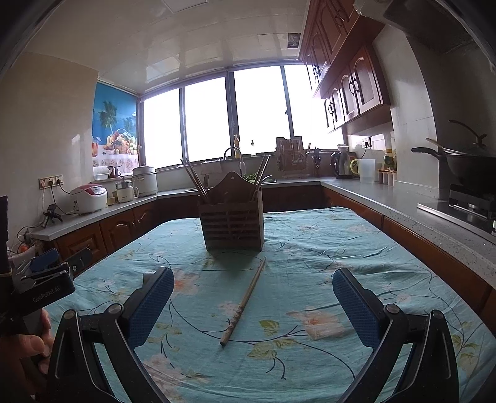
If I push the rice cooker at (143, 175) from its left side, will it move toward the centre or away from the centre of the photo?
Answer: Toward the centre
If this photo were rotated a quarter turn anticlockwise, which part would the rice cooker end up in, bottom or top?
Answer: Bottom
